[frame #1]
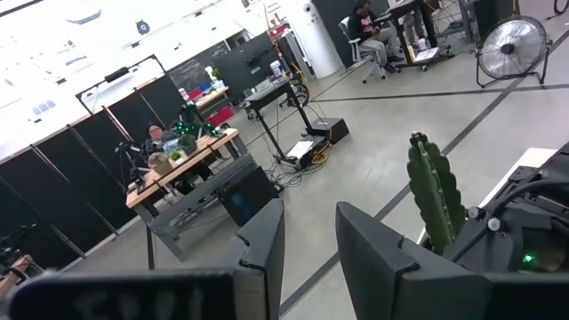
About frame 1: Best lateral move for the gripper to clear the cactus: left.
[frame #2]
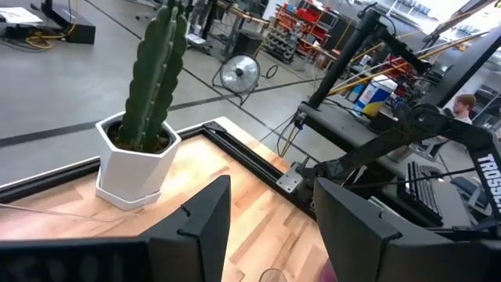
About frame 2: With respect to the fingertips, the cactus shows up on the left side of the frame.
